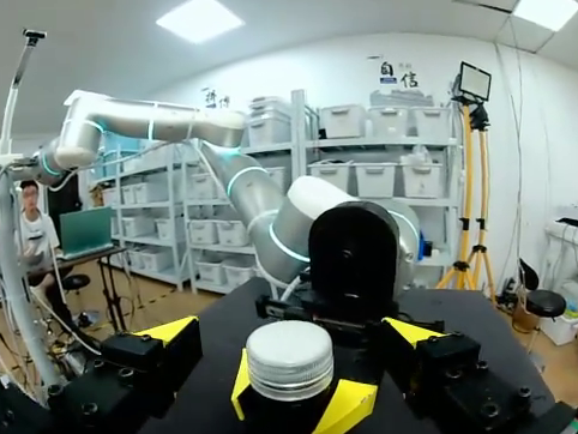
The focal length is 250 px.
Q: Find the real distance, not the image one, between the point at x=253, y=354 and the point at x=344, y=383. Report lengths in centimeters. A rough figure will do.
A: 5
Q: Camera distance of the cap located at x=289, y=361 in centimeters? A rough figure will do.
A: 9
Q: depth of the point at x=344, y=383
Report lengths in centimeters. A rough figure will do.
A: 10
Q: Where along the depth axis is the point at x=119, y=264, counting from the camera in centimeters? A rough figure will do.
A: 299
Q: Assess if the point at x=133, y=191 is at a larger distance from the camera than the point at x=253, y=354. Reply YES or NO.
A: YES
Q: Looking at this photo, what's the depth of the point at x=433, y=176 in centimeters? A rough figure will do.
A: 145
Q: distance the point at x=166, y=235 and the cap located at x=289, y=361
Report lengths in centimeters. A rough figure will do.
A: 269
